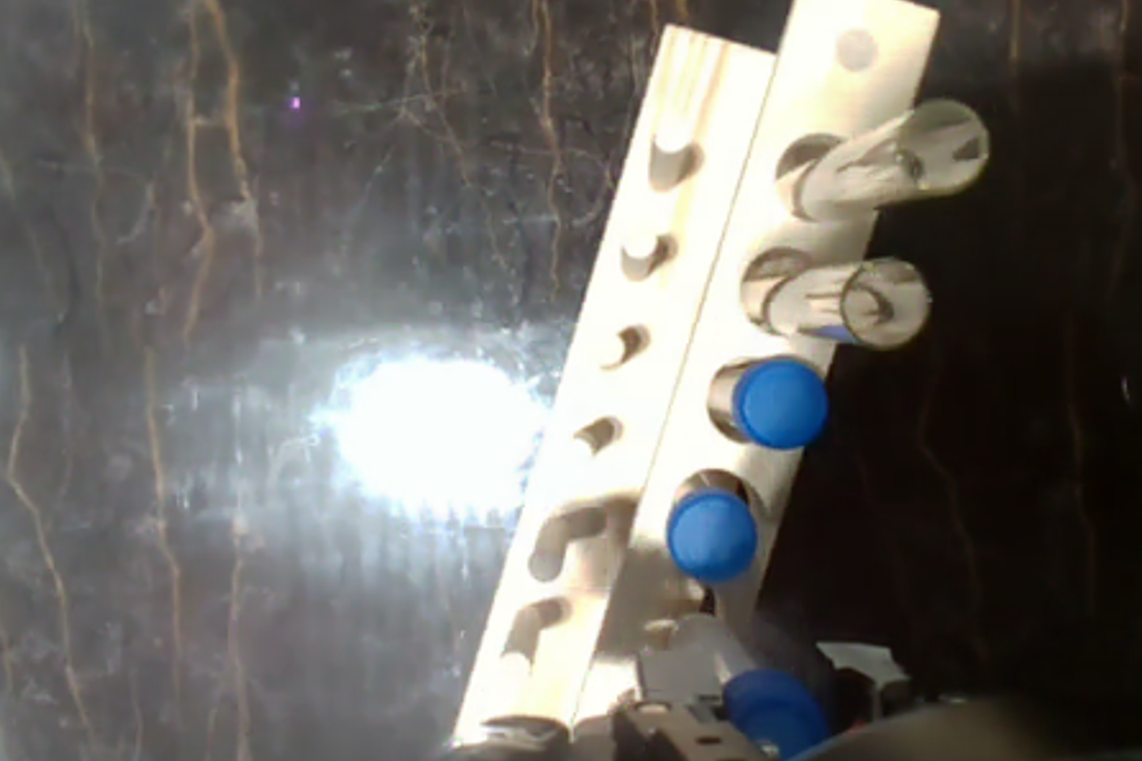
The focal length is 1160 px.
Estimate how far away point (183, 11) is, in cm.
37.4
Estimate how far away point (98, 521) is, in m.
0.379
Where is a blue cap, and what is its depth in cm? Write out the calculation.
Location: (782, 400)
Opposite edges: (733, 404), (828, 404)
Span in pixels = 828 - 733 = 95 px
Actual span ≈ 2.1 cm
Distance = focal length × actual span / span in pixels = 1160 × 2.1 / 95 = 25.6 cm
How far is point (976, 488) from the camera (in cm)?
37.3
